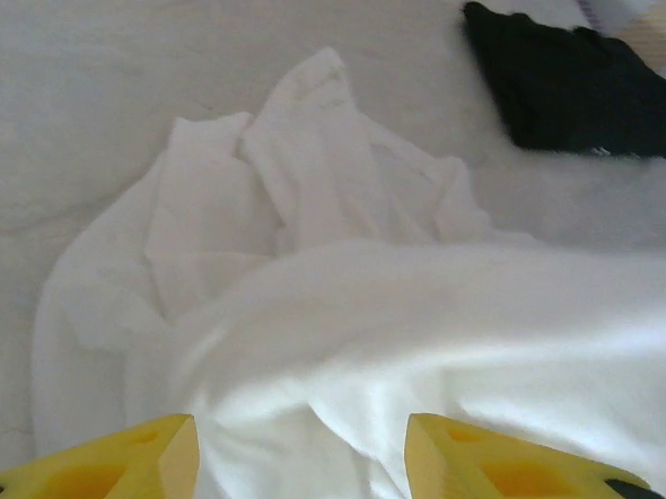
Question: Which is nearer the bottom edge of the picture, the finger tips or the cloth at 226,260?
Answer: the finger tips

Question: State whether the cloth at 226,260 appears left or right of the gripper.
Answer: left

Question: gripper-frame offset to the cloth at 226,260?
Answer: left: 0.050 m, down: 0.057 m and forward: 0.212 m

